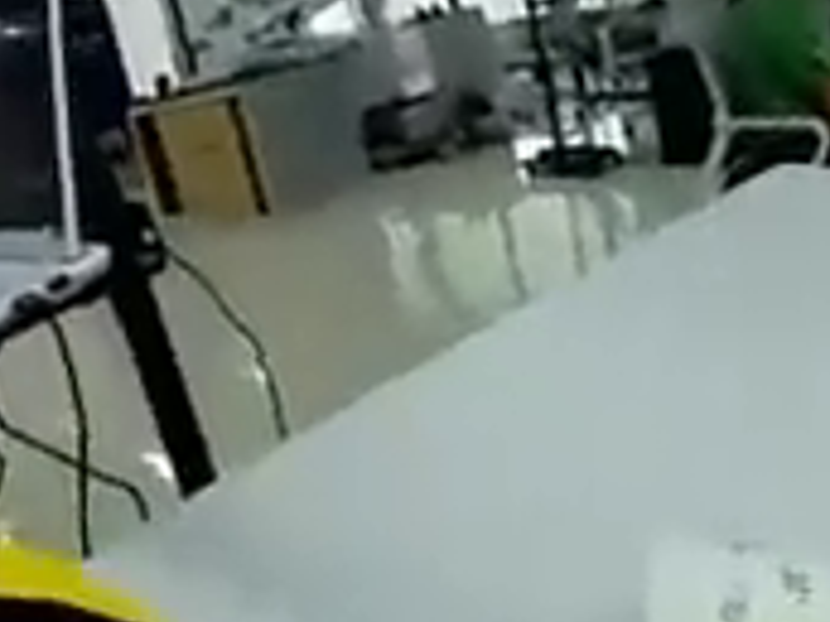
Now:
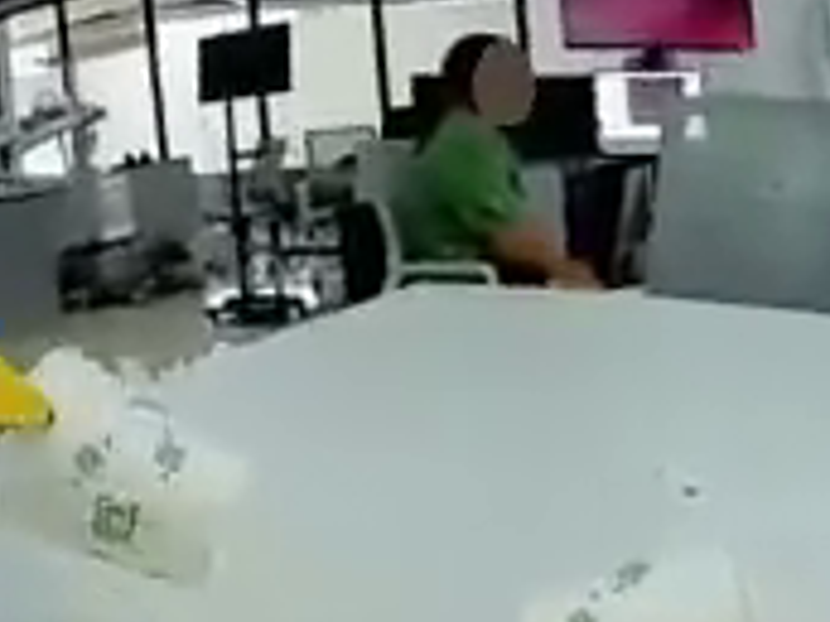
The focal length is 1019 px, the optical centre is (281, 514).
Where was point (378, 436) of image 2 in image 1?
[796, 383]
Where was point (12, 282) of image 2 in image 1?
[317, 146]
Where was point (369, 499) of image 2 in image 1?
[808, 479]
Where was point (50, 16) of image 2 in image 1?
out of view
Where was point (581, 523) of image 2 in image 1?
out of view
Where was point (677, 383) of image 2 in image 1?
out of view
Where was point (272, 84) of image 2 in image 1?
out of view
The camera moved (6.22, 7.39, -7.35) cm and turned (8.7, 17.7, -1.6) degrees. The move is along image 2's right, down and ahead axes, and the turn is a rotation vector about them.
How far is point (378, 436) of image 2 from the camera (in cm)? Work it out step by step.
Same point in image 1: (796, 383)
Lens distortion: too large to triangulate
Depth: about 72.5 cm
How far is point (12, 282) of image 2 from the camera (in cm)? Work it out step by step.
Same point in image 1: (317, 146)
Lens distortion: too large to triangulate
Depth: about 506.3 cm
